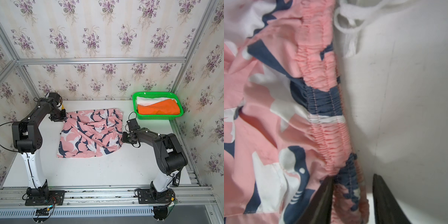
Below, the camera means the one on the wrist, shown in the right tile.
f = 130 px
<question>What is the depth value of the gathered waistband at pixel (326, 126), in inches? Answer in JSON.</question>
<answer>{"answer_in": 3.6}</answer>
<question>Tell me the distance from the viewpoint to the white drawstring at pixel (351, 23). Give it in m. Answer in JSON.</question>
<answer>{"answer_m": 0.081}</answer>
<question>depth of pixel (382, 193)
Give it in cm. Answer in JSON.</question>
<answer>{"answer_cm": 7.3}</answer>
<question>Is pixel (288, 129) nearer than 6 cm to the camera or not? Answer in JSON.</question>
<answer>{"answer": false}</answer>
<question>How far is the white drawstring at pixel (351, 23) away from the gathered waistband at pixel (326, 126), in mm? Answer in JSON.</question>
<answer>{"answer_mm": 66}</answer>
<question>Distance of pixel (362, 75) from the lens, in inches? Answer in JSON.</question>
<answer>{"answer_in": 3.5}</answer>
